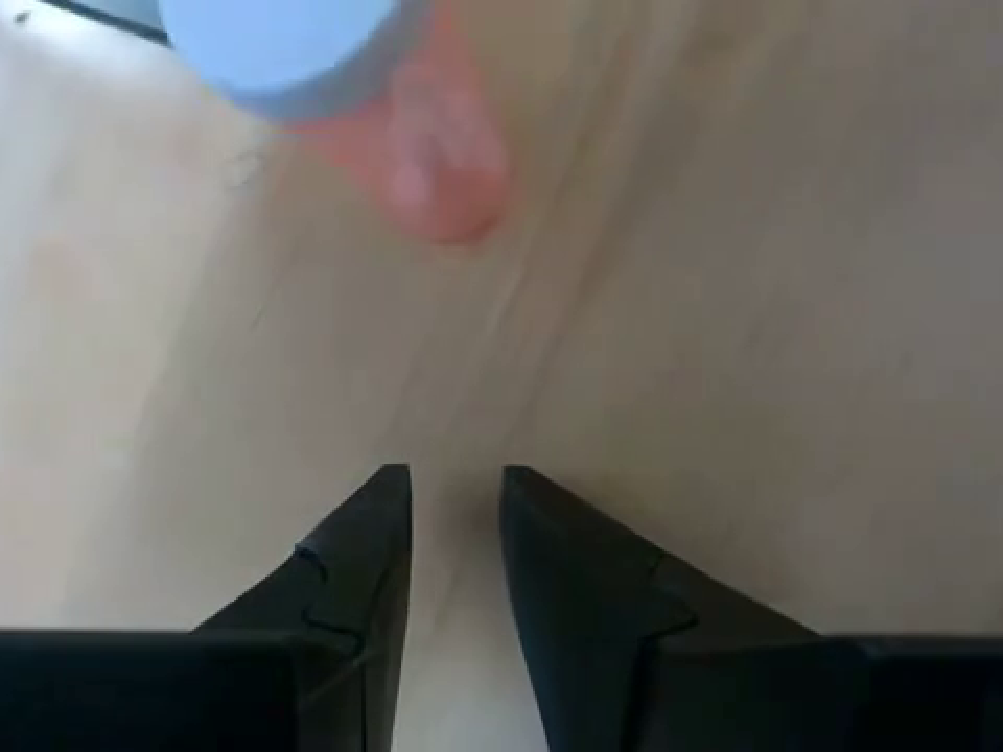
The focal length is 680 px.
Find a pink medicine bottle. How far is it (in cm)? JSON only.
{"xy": [352, 69], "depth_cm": 5.8}
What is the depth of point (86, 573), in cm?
13.2
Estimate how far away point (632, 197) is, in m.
0.105
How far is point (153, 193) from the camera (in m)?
0.132
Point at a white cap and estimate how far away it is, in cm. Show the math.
Pixel: (297, 55)
Edge pixels: (184, 60), (400, 60)
Span in pixels = 400 - 184 = 216 px
Physical span ≈ 1.9 cm
Depth = focal length * physical span / span in pixels = 680 * 1.9 / 216 = 6.0 cm
